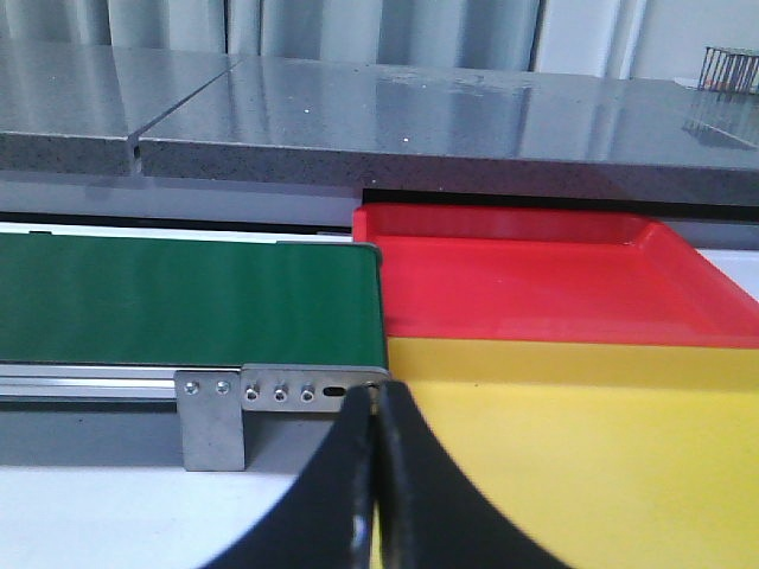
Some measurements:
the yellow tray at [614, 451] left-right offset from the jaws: right 14.1 centimeters
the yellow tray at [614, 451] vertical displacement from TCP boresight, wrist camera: down 15.7 centimeters
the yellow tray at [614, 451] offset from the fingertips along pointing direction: 19.9 centimeters
